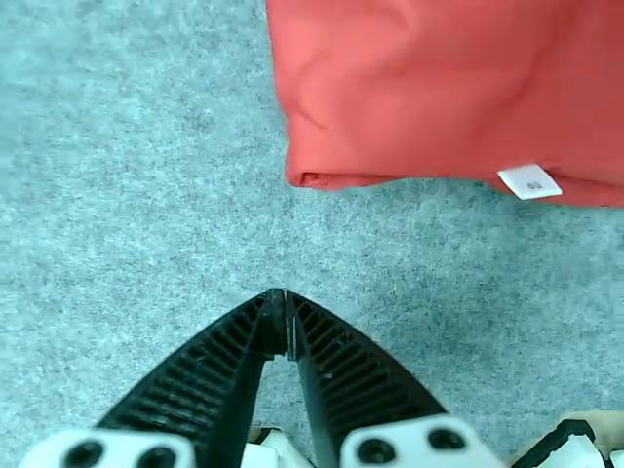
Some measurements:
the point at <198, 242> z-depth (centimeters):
21
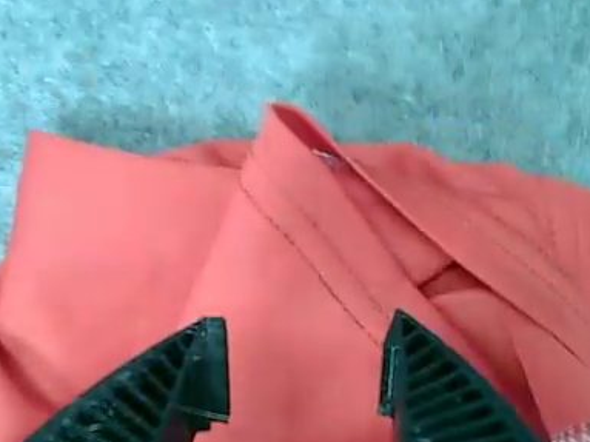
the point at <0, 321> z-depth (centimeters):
18
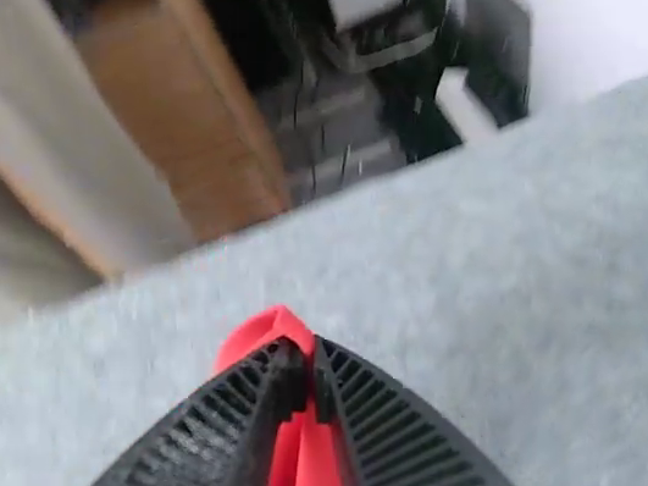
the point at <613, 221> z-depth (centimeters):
33
